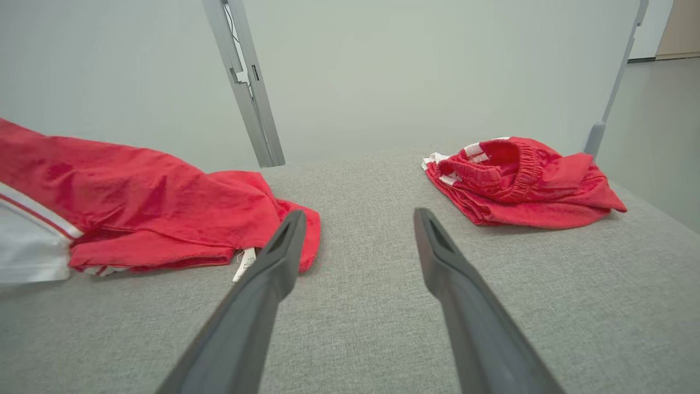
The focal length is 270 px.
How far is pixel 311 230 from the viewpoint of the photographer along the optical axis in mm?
280

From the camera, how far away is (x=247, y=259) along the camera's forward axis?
0.26 metres

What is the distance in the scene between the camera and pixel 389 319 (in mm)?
201

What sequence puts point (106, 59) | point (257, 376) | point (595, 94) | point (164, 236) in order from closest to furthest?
1. point (257, 376)
2. point (164, 236)
3. point (106, 59)
4. point (595, 94)

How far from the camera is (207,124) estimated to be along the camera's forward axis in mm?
709

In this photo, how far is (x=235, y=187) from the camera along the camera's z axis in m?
0.28

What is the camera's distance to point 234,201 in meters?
0.28

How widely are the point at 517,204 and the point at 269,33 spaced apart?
625 millimetres

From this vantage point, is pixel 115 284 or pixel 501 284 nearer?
pixel 501 284

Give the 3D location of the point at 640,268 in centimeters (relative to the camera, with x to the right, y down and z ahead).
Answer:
(24.4, 6.1, 21.4)

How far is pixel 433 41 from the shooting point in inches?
25.63

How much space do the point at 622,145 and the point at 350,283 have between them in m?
1.23

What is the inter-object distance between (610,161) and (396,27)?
94.5cm

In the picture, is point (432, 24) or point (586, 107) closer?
point (432, 24)

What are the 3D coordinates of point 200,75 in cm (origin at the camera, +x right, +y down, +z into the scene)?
(-36.0, -29.2, 64.9)

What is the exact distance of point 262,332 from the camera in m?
0.07

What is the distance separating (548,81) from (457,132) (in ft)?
0.89

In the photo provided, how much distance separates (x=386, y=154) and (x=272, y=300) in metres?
0.40

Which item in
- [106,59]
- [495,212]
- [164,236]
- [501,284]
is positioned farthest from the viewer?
[106,59]

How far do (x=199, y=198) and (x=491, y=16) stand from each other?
74.6cm

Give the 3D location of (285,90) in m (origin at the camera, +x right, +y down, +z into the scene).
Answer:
(-0.159, -0.268, 0.682)

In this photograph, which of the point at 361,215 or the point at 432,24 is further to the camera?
the point at 432,24

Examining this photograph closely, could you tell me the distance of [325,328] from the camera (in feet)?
0.66
